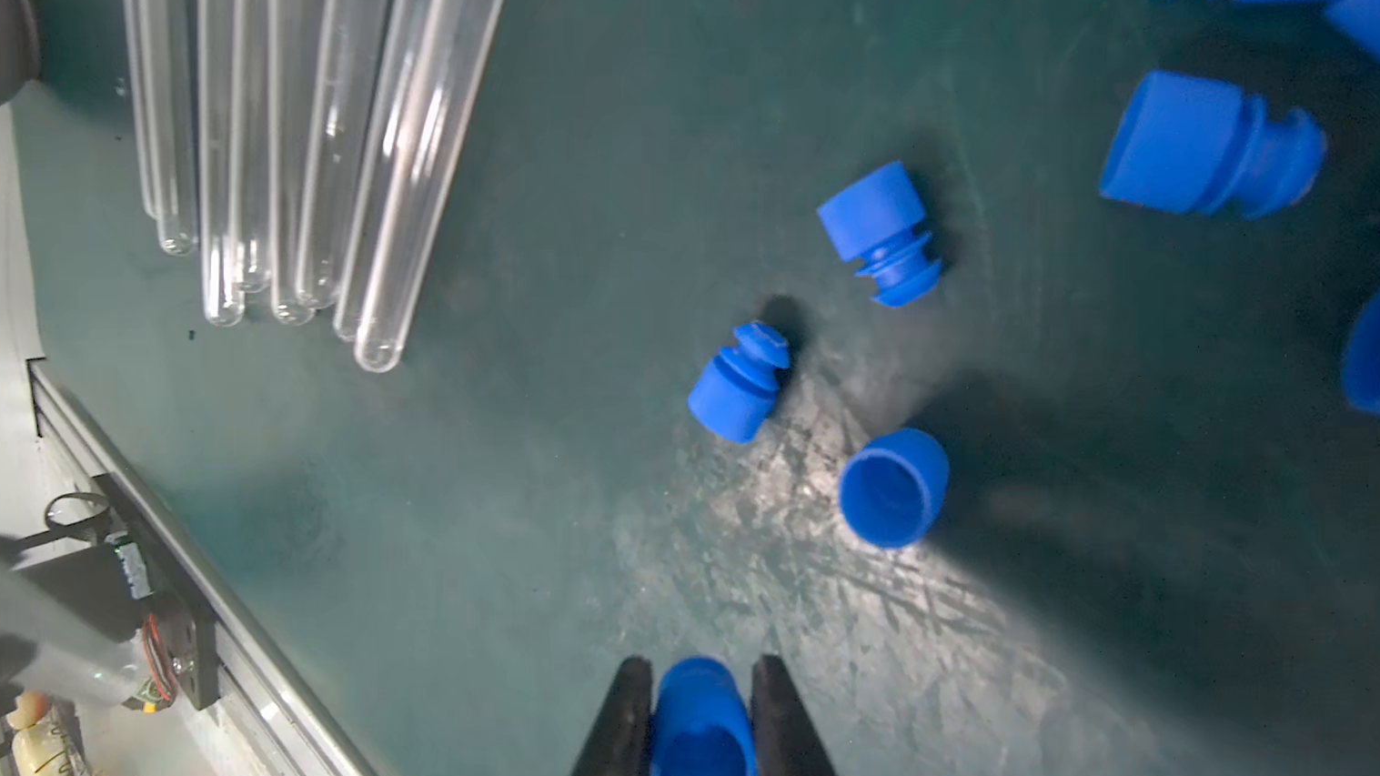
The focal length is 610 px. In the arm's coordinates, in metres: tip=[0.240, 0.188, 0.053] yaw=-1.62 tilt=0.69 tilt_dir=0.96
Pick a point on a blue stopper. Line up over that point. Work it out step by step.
Blue stopper: at (700, 750)
Where the gripper would land: (816, 576)
Error right in the picture ≈ 0.008 m (measured parallel to the ground, though from here the point appears left of the landing spot)
Error up in the picture ≈ 0.001 m
Picture right, in the arm's axes = (cos(yaw), sin(yaw)) = (cos(-1.62), sin(-1.62)) = (-0.049, -0.999)
Picture up, in the arm's axes = (-sin(yaw), cos(yaw)) = (0.999, -0.049)
Move = error right * picture right + error up * picture up = 0.008 * (-0.049, -0.999) + 0.001 * (0.999, -0.049) = (0.001, -0.008) m
Target = tip + move = (0.240, 0.188) + (0.001, -0.008) = (0.241, 0.180) m
Distance to move = sqrt(0.001^2 + (-0.008)^2) = 0.008 m
Lined up before the move (within 0.02 m)? 0.008 < 0.02, so yes
